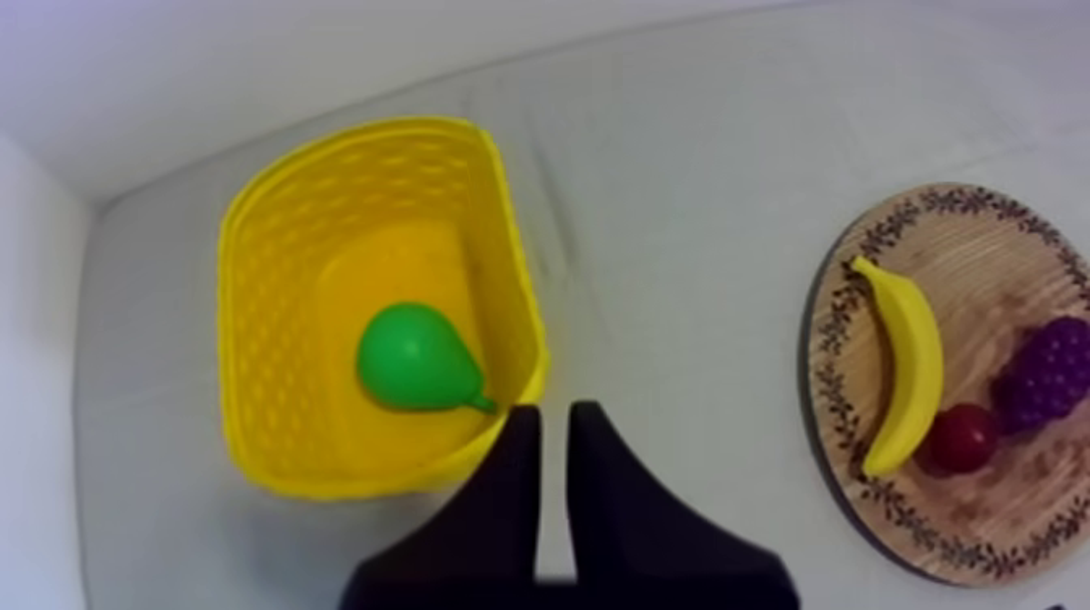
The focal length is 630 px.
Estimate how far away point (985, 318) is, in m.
0.408
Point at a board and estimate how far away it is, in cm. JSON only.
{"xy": [974, 510], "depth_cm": 35.7}
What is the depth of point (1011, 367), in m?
0.375
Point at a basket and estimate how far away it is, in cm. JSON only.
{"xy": [244, 325], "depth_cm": 37.3}
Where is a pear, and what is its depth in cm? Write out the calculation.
Pixel: (416, 357)
Edge pixels: (357, 355), (472, 358)
Size in the image = √((472 - 357)² + (358 - 355)²) = 115 px
Actual size ≈ 7.5 cm
Distance from the camera = focal length · actual size / size in the image = 630 · 7.5 / 115 = 41.1 cm
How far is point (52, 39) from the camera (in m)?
0.378
